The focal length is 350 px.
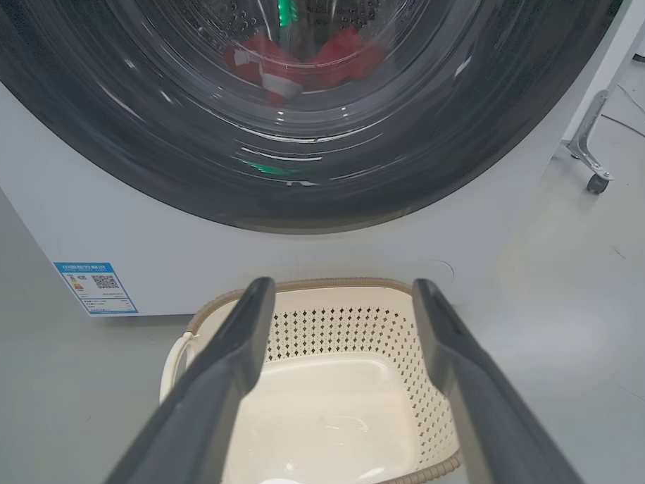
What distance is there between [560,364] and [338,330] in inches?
13.78

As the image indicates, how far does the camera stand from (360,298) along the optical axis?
410 millimetres

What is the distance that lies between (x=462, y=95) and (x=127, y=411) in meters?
0.488

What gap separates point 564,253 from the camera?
681 millimetres

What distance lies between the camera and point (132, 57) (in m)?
0.269

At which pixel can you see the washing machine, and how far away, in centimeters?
(180, 260), 41.5 centimeters

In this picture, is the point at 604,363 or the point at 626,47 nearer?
the point at 604,363

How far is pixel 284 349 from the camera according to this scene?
446 mm

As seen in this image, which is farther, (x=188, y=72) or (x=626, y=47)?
(x=626, y=47)

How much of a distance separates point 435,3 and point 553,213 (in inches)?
27.85

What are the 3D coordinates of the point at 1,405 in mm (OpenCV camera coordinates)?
(-370, 189, 413)

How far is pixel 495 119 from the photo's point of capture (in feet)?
0.876

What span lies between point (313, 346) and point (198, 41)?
0.359 m

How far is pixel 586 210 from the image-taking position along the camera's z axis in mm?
807

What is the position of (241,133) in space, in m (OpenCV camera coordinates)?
(-0.070, -0.095, 0.306)

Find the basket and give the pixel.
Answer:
[336,408]

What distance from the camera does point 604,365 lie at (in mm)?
497

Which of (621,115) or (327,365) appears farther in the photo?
(621,115)

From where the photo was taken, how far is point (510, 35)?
23.5cm
